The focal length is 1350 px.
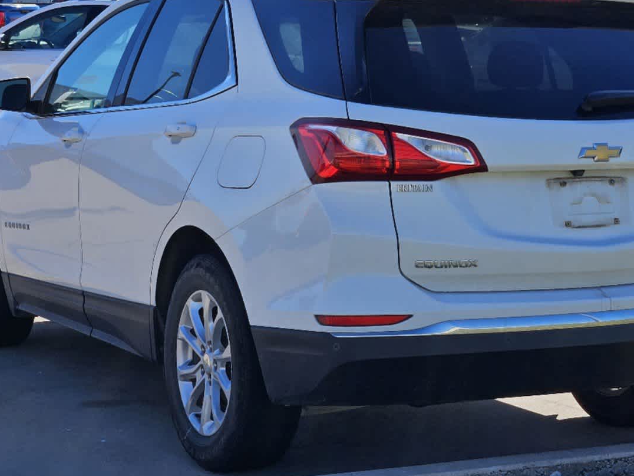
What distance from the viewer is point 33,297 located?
21.9ft

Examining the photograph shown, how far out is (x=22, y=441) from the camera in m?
5.54

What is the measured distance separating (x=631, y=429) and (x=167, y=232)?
214 cm

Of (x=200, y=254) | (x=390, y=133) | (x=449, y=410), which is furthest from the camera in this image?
(x=449, y=410)

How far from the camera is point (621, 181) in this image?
4.54 meters

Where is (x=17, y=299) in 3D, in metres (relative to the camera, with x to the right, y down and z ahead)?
(-1.51, 0.31, 6.91)

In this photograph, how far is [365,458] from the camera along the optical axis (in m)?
5.33

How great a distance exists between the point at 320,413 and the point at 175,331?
43.7 inches

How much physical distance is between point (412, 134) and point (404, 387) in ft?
2.70

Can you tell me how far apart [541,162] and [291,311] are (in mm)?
945

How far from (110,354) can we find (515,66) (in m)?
3.49

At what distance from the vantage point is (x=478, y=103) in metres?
4.41

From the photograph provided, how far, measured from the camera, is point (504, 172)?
437 cm

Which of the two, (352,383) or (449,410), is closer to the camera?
(352,383)

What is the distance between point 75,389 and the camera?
21.2 feet

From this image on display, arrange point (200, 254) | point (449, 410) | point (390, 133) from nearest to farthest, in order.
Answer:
point (390, 133), point (200, 254), point (449, 410)

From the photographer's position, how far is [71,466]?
17.1ft

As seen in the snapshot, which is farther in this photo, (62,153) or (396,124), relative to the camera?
(62,153)

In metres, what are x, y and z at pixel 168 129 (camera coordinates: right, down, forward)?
(-0.57, -0.42, 5.26)

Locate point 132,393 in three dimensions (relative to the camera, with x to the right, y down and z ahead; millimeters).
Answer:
(-863, 724, 6395)

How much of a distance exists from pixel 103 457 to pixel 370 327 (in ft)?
5.04

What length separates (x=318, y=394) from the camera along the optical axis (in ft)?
14.6

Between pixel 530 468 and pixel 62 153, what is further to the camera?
pixel 62 153
